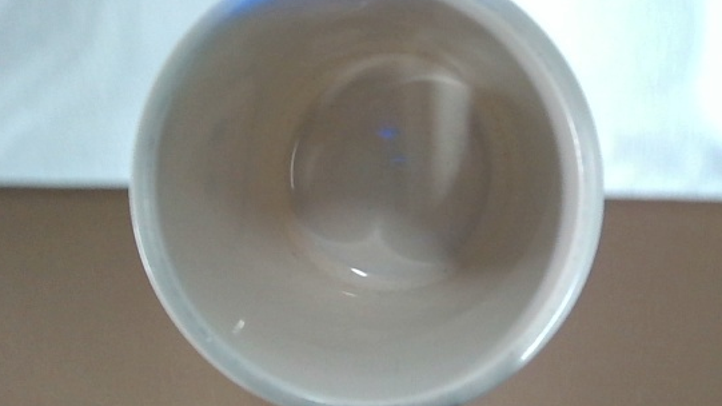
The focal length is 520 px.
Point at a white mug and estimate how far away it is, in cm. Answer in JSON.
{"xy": [367, 194], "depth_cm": 18.7}
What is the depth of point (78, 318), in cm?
24.1
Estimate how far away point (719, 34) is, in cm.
23.8
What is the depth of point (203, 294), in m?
0.110
